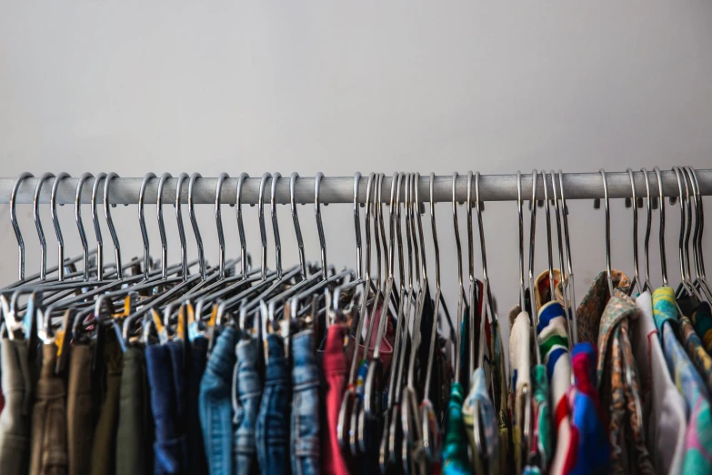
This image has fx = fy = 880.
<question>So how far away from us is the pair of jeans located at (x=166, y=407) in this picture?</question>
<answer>The depth is 81.2 cm.</answer>
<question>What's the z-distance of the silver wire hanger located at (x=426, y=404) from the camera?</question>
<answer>The depth is 80.0 cm.</answer>
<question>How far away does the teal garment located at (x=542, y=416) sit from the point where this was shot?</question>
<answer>The teal garment located at (x=542, y=416) sits about 77.8 cm away.</answer>
